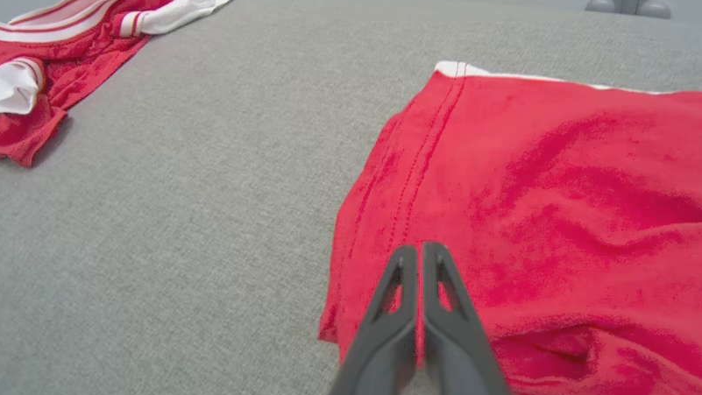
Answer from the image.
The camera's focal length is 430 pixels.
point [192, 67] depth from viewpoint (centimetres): 41.5
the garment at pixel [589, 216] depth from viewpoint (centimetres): 15.0
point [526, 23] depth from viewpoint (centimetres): 32.3
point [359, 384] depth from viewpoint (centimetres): 6.4
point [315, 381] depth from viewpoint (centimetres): 18.4
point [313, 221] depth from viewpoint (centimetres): 24.0
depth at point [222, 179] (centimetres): 28.9
